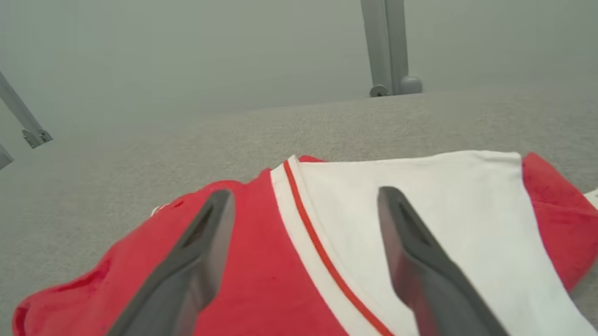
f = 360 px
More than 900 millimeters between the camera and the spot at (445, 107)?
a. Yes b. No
b. No
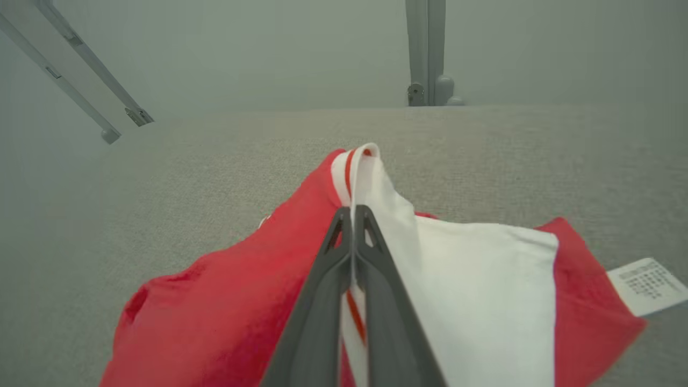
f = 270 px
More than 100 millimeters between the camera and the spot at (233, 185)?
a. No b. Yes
b. Yes
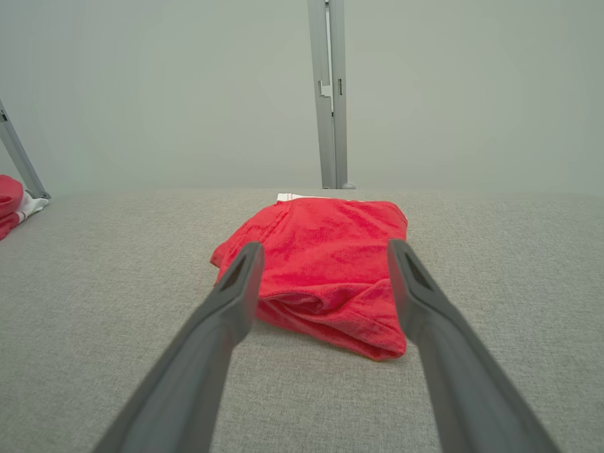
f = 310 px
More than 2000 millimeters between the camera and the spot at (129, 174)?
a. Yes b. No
b. No
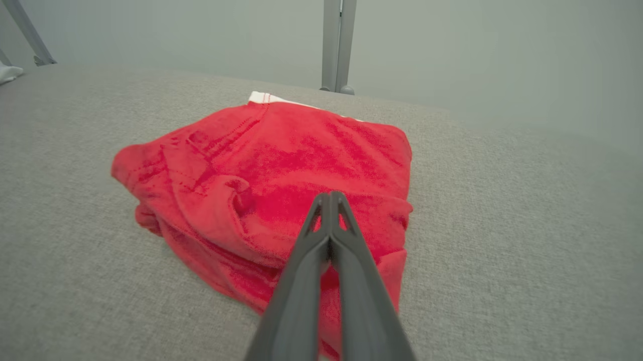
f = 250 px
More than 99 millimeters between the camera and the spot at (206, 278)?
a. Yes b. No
a. Yes
